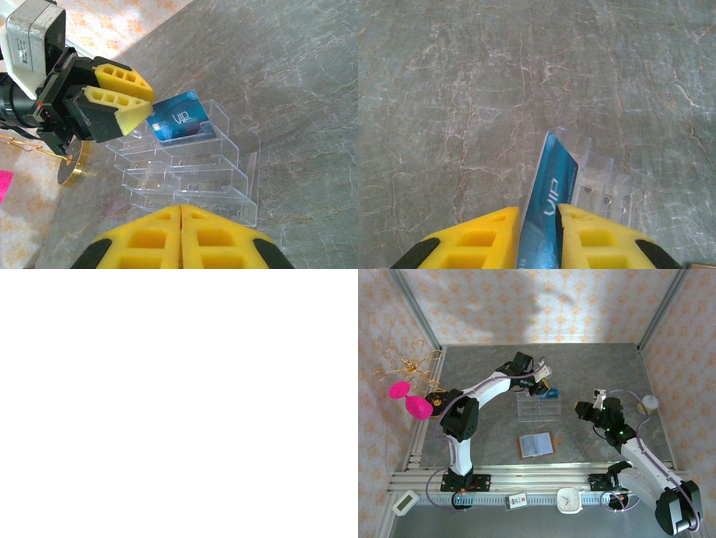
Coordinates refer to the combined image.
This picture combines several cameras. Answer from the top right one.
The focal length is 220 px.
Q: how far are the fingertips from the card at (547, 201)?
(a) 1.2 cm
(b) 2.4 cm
(b) 2.4 cm
